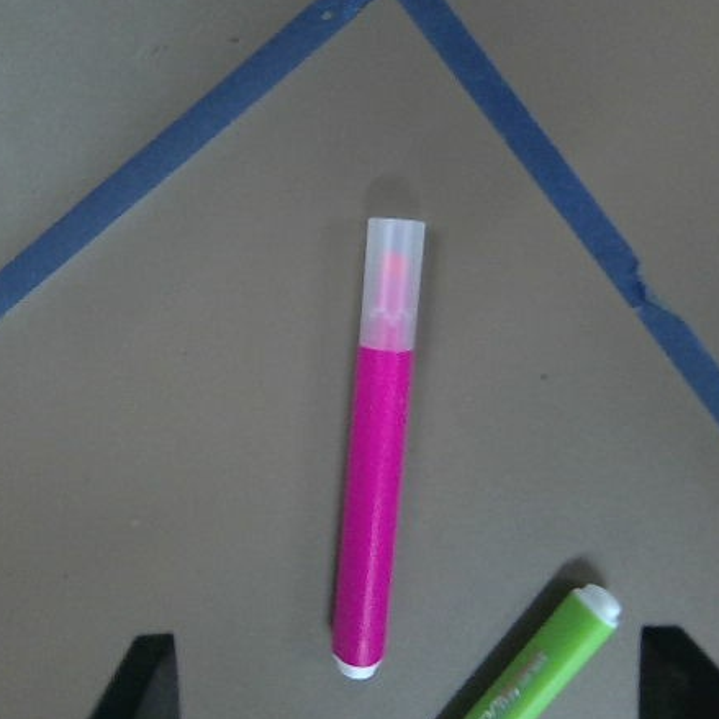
If I want the jaws centered on the pink pen at pixel (x=393, y=241) vertically in the wrist view, how far up or down do I go (centimeters)? A rough figure will do. Leave out the unit. Count up as positive.
=> +9
Along the approach direction, how far is the pink pen at pixel (x=393, y=241) past the fingertips (centimeters)? A rough figure will do. Leave out the unit.
=> 5
